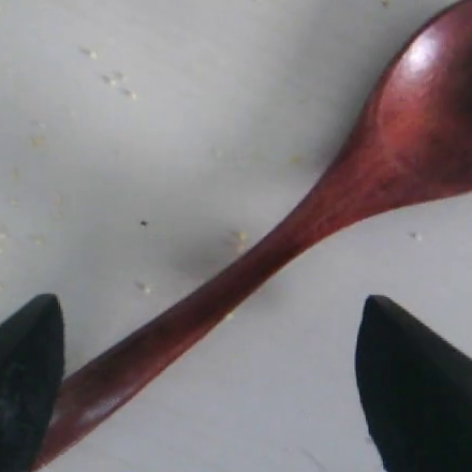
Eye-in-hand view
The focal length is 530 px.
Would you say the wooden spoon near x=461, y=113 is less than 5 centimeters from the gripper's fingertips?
no

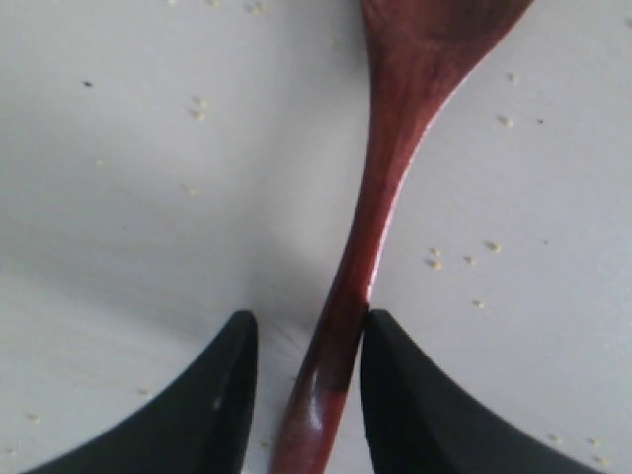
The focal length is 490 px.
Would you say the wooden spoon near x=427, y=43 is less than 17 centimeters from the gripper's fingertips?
yes

